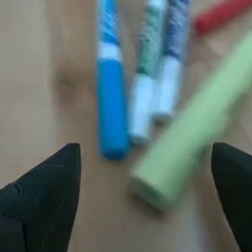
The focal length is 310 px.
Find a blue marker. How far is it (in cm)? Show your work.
Position in the image: (108, 70)
Edge pixels: (97, 62), (122, 60)
Size in pixels = sqrt((122 - 97)**2 + (62 - 60)**2) = 25 px
Real size ~ 1.2 cm
Distance from the camera = focal length * real size / size in pixels = 310 * 1.2 / 25 = 14.9 cm
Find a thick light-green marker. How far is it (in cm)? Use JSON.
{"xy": [211, 99], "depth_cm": 12.2}
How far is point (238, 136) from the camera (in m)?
0.127
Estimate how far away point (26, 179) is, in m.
0.077
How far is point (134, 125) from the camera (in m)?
0.124
